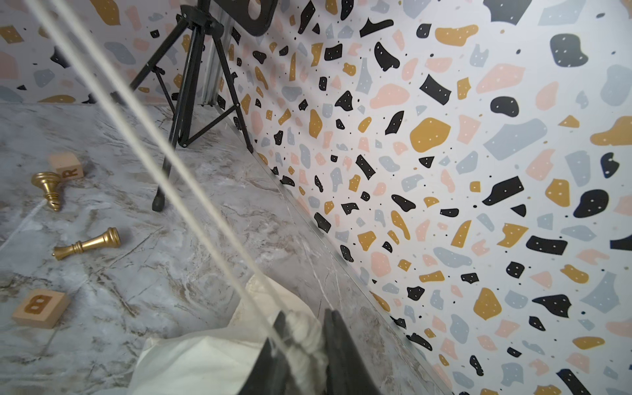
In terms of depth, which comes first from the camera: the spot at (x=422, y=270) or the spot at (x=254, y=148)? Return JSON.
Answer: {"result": "spot at (x=422, y=270)"}
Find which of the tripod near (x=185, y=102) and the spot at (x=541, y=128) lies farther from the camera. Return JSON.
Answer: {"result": "tripod near (x=185, y=102)"}
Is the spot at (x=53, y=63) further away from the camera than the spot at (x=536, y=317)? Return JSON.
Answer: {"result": true}
